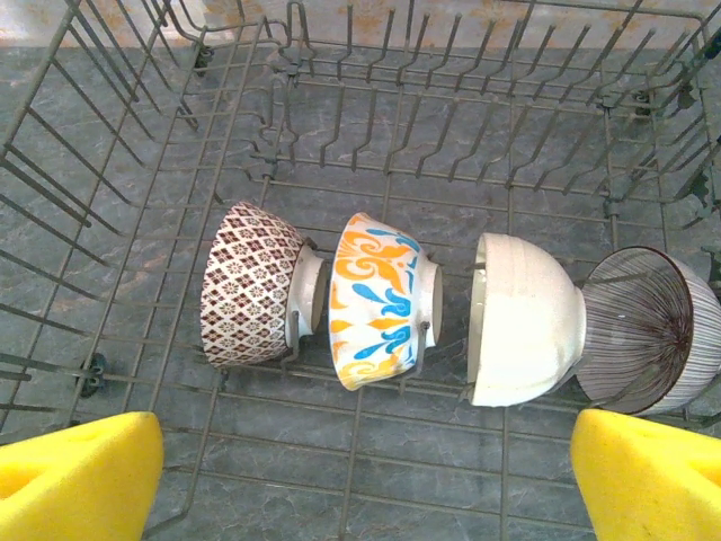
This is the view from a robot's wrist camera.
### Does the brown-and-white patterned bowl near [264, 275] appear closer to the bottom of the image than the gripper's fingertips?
No.

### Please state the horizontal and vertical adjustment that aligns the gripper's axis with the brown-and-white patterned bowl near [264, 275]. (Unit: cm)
Move 6.2 centimeters left and 4.9 centimeters down.

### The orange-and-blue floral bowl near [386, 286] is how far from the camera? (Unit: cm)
Looks like 25.9 centimeters.

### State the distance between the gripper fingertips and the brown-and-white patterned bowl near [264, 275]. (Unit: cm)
Close to 18.7 centimeters.

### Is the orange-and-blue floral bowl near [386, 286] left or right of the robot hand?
Right, judging by the image.

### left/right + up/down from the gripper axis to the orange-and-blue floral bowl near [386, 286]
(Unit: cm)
It's 1.2 centimeters right and 5.1 centimeters down in the gripper's frame.

